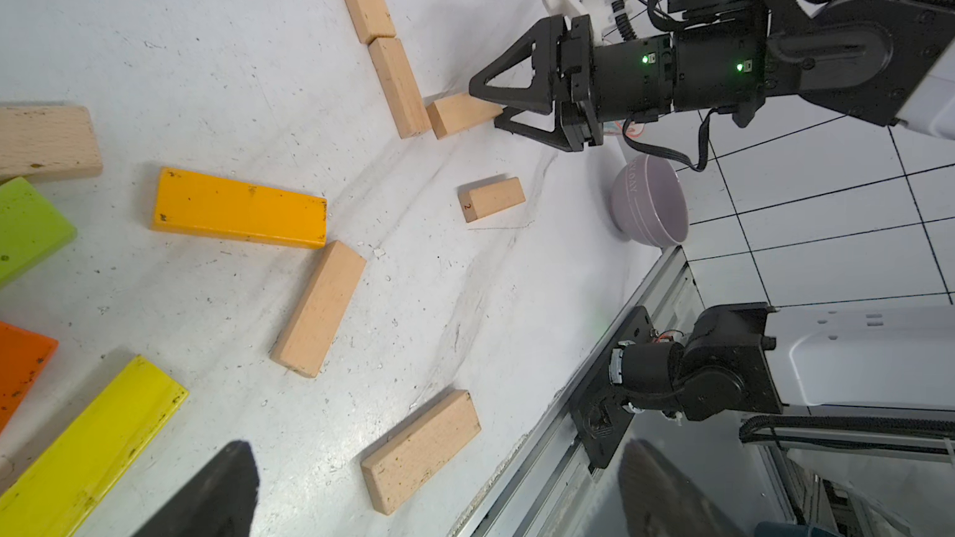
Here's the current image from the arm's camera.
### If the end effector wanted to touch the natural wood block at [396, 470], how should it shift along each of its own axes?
Left by 1.9 cm, down by 15.3 cm, forward by 10.1 cm

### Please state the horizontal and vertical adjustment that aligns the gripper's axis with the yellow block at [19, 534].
Left by 15.0 cm, down by 7.7 cm

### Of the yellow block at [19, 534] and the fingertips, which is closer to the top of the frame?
The fingertips

